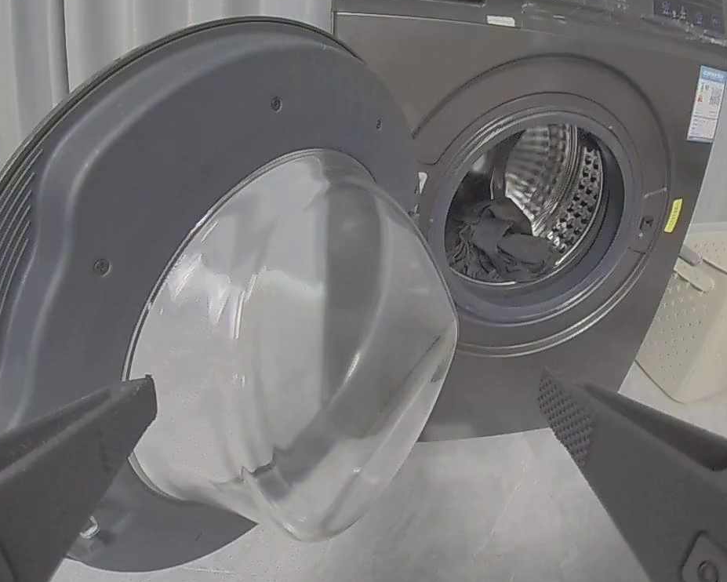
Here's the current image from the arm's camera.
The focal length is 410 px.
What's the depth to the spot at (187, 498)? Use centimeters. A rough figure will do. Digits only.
26

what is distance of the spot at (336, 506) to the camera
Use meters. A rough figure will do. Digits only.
0.26

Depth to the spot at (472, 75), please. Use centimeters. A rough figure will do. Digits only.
41

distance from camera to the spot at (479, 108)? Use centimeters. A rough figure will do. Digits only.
44

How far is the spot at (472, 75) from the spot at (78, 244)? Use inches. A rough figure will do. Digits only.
17

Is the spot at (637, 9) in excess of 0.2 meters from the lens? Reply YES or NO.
YES

